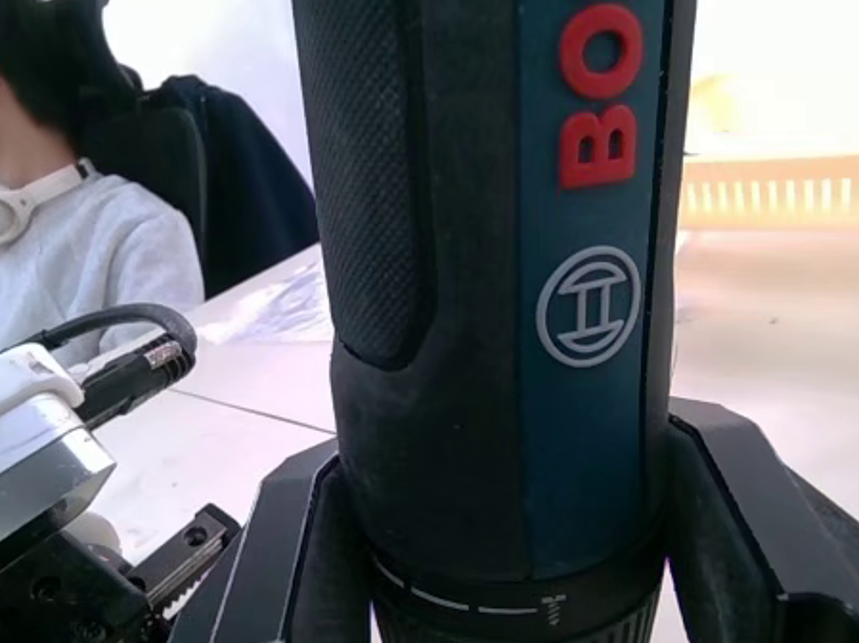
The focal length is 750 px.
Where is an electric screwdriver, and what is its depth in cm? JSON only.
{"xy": [496, 92], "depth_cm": 5.7}
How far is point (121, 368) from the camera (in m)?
0.149
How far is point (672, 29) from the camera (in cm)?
6.1
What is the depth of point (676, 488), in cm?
8.2
